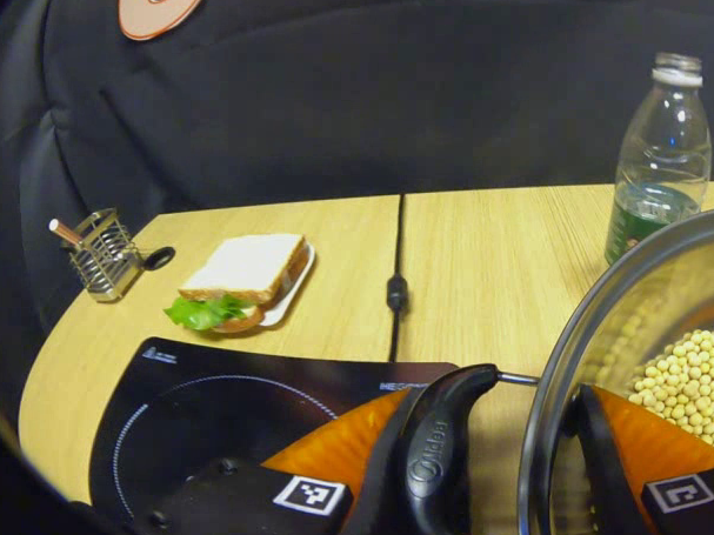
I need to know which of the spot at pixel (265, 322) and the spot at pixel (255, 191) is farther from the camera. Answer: spot at pixel (255, 191)
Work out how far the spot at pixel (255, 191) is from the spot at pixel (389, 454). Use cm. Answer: 64.5
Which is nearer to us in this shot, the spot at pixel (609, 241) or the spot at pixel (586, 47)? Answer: spot at pixel (609, 241)
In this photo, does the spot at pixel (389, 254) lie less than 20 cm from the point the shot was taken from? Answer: no
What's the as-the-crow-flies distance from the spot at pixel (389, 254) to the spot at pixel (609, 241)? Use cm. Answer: 23.8
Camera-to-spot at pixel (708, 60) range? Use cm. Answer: 25.0
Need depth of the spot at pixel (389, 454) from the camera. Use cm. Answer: 9.8
